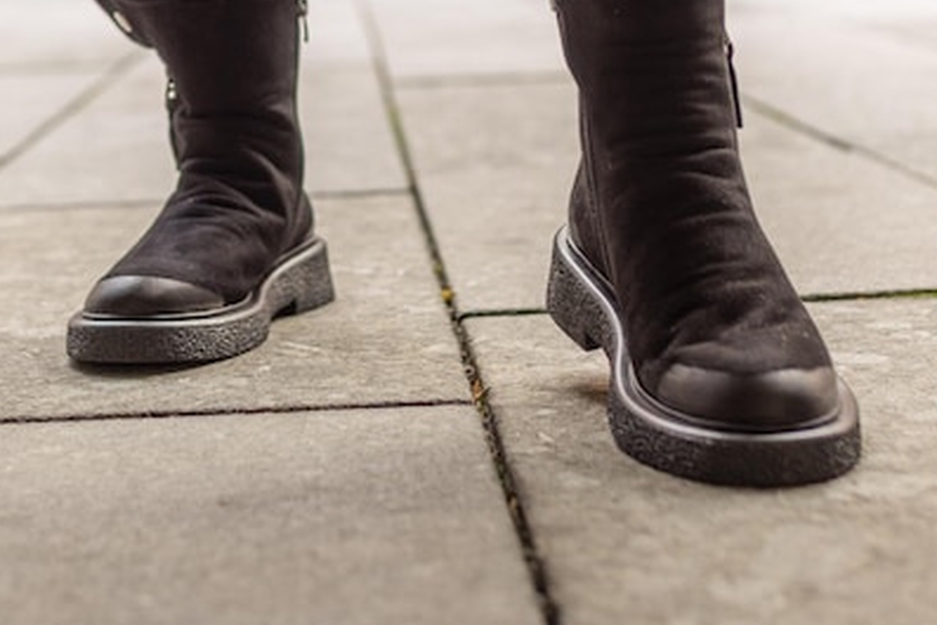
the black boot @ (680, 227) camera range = 1.36 m
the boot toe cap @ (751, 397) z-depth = 1.28 m
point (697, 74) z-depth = 1.38 m
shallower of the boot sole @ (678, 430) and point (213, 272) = The boot sole @ (678, 430)
